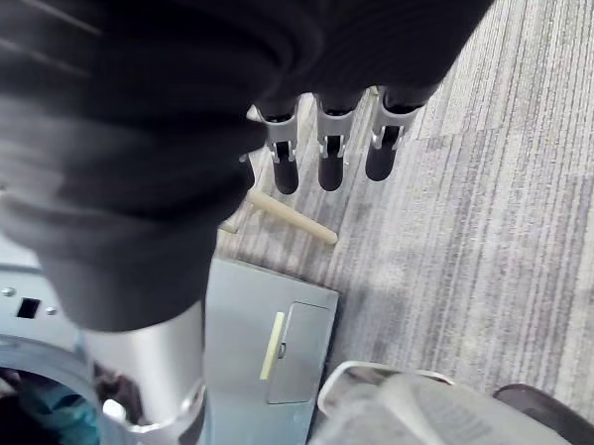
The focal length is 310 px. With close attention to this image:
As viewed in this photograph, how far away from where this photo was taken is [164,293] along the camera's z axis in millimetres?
60

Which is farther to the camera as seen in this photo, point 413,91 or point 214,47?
point 413,91

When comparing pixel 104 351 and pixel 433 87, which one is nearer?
pixel 104 351

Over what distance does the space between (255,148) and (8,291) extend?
0.315m

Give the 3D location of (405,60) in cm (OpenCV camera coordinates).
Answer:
(2.5, -3.8, 7.7)

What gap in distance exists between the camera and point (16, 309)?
0.845ft

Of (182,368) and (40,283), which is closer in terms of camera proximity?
(182,368)

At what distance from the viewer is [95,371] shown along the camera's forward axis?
64 mm

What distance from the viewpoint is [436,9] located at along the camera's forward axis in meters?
0.065

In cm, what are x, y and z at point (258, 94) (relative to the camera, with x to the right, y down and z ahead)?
(-0.7, -2.4, 5.9)

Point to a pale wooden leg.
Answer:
(293,218)

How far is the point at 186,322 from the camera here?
6.7 centimetres

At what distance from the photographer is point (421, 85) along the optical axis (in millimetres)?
87

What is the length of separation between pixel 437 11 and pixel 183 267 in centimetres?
7.2

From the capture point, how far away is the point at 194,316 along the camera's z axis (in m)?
0.068

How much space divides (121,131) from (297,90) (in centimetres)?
4.9

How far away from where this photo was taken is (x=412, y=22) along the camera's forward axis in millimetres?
67
